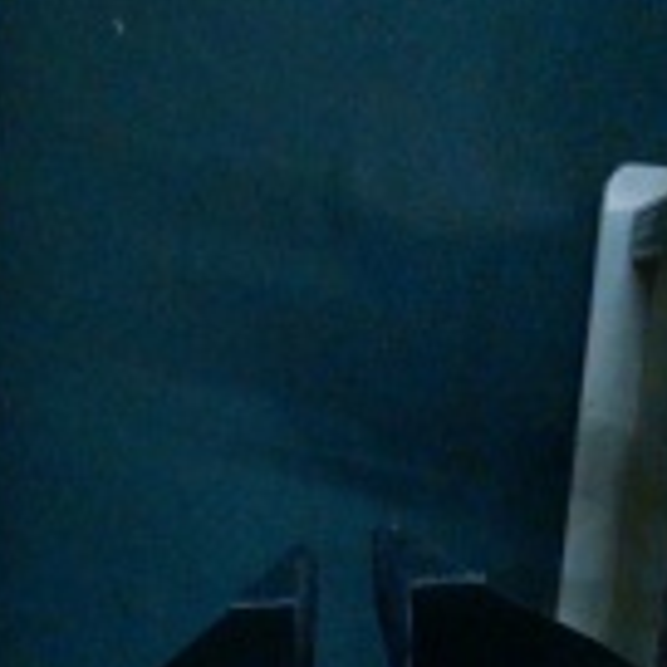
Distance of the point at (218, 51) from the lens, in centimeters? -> About 31.0 cm.
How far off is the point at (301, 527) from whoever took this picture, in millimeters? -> About 311 mm.
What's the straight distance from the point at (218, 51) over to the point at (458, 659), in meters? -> About 0.252 m.
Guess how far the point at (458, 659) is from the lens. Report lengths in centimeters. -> About 9.3 cm.
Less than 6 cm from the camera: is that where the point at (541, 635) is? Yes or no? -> No.
